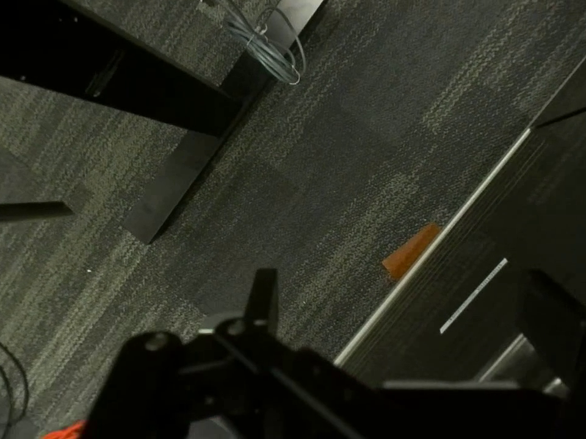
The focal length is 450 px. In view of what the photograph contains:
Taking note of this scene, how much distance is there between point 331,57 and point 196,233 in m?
0.459

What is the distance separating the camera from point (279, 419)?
96 millimetres

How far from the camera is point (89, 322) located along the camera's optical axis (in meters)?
1.043

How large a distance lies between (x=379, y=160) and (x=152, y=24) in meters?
0.554

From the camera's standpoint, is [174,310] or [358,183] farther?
[174,310]

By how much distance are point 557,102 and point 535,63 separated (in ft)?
0.803

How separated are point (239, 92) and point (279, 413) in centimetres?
82.6

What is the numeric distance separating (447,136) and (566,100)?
28.9 cm

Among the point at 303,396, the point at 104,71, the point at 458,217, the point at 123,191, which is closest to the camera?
the point at 303,396

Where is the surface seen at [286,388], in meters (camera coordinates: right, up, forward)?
(-0.001, -0.033, 0.087)

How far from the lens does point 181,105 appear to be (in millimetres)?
663

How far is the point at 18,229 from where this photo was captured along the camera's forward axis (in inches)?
41.59

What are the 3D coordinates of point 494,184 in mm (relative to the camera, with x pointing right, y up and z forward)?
(292, 51, 637)

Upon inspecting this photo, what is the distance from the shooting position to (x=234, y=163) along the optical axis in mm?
942

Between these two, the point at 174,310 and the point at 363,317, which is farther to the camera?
the point at 174,310

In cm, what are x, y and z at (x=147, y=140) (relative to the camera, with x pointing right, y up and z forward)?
(-31.0, 16.9, 97.5)

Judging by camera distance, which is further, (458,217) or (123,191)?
(123,191)

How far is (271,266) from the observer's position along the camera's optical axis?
3.111 feet

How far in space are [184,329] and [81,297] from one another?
25.3 centimetres

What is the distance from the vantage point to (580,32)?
31.21 inches

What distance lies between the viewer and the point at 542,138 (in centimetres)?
56.2

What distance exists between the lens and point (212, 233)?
0.966 metres

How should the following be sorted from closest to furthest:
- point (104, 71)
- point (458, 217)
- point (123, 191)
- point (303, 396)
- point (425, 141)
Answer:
point (303, 396)
point (104, 71)
point (458, 217)
point (425, 141)
point (123, 191)
